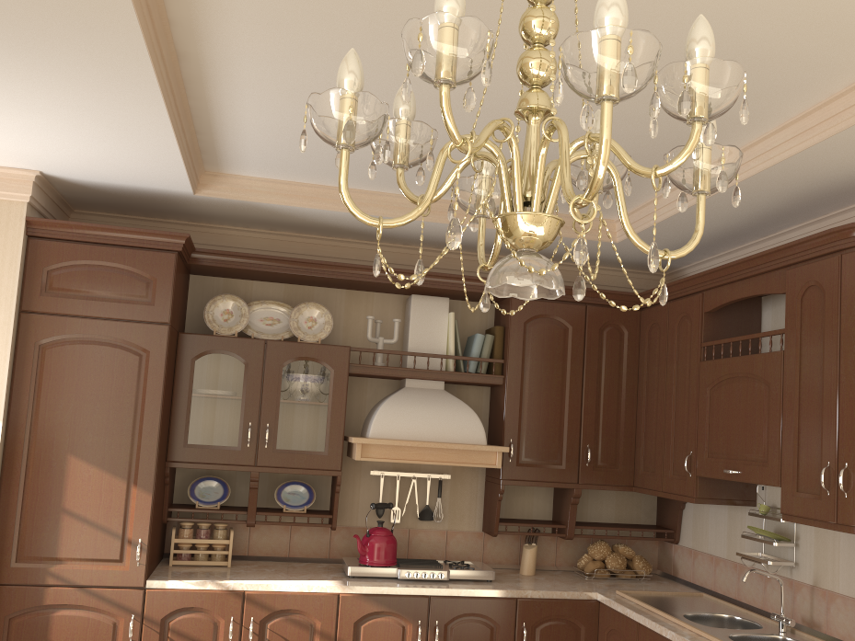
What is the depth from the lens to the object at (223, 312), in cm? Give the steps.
Opposite edges: (203, 314), (248, 314)
Physical span parallel to the image plane ≈ 21.7 cm
Apparent span = 248 - 203 = 45 px
Focal length ≈ 820 px
Distance = focal length * physical span / apparent span = 820 * 21.7 / 45 = 395.4 cm
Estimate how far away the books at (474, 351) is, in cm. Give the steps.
Opposite edges: (476, 333), (467, 372)
Physical span parallel to the image plane ≈ 20.8 cm
Apparent span = sqrt((476 - 467)^2 + (372 - 333)^2) = 40 px
Distance = focal length * physical span / apparent span = 820 * 20.8 / 40 = 426.4 cm
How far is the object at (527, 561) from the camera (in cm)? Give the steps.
Opposite edges: (530, 543), (526, 576)
Physical span parallel to the image plane ≈ 16.8 cm
Apparent span = sqrt((530 - 526)^2 + (576 - 543)^2) = 33 px
Distance = focal length * physical span / apparent span = 820 * 16.8 / 33 = 417.5 cm
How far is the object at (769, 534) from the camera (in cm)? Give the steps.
Opposite edges: (747, 527), (790, 541)
Physical span parallel to the image plane ≈ 19.1 cm
Apparent span = sqrt((790 - 747)^2 + (541 - 527)^2) = 45 px
Distance = focal length * physical span / apparent span = 820 * 19.1 / 45 = 348.0 cm
